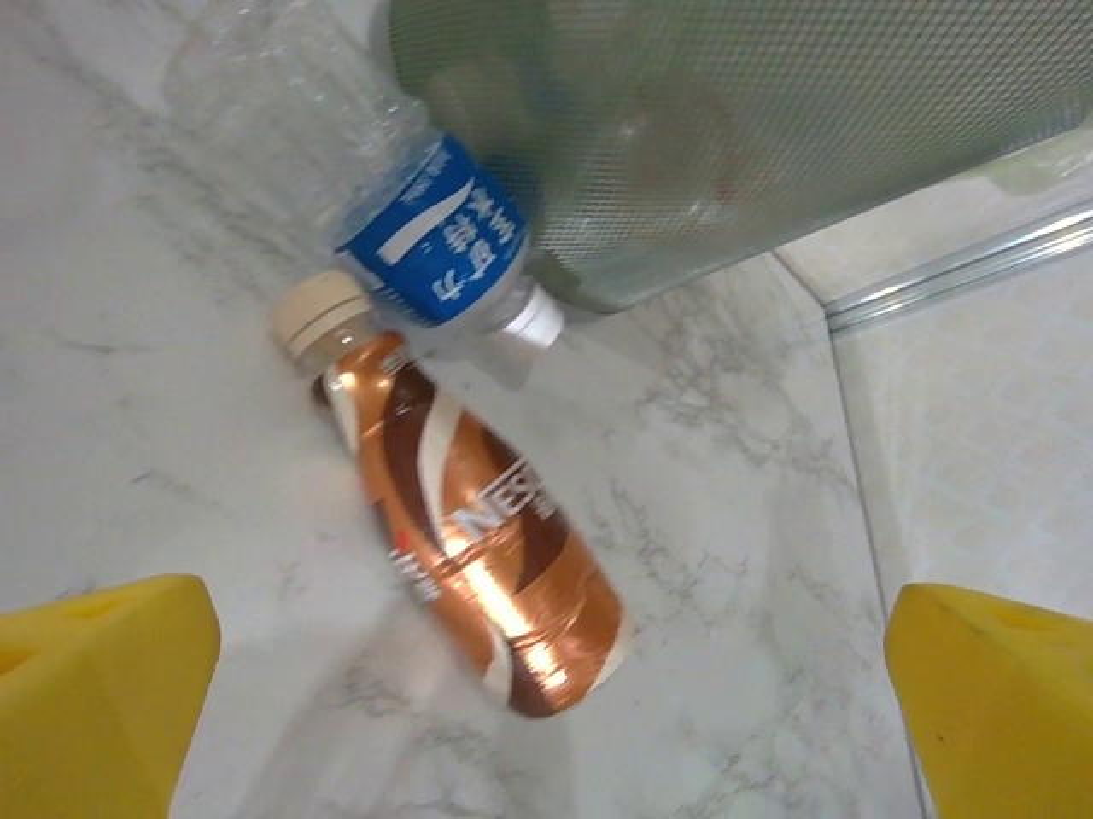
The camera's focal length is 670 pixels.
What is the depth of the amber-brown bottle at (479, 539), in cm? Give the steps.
Real size ≈ 16.3 cm
Edge pixels: (301, 284), (587, 694)
Size in the image = sqrt((587 - 301)^2 + (694 - 284)^2) = 500 px
Depth = focal length * real size / size in the image = 670 * 16.3 / 500 = 21.8 cm
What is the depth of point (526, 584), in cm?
21.1
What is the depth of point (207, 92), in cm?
24.3
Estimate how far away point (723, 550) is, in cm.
42.7
